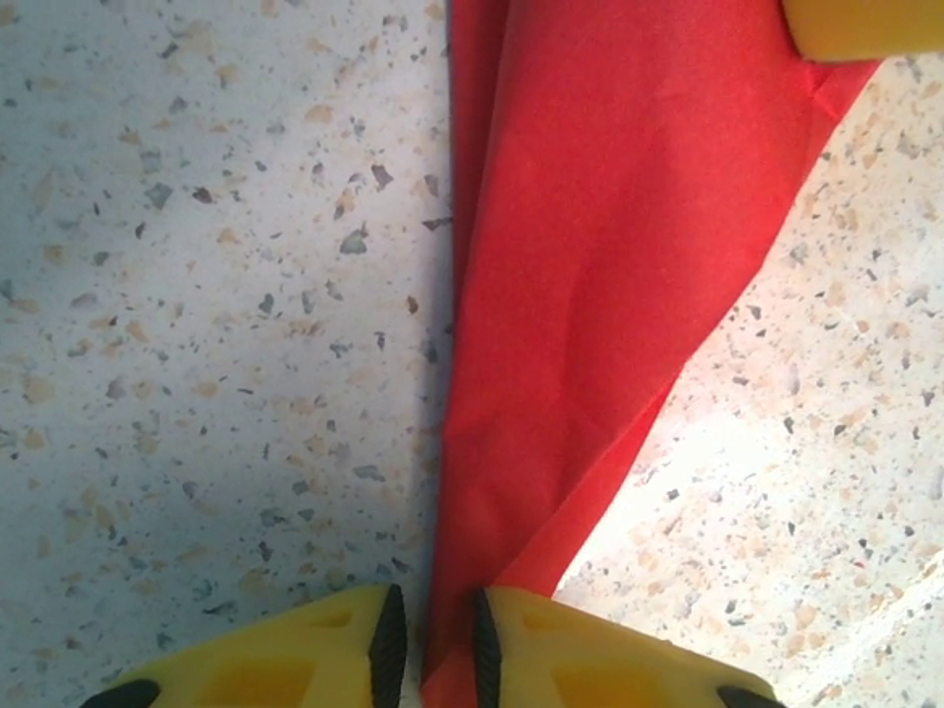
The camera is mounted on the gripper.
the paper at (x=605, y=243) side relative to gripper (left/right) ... Right
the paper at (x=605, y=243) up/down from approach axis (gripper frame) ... Up by 0.052 m
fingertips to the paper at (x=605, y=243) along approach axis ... 0.017 m
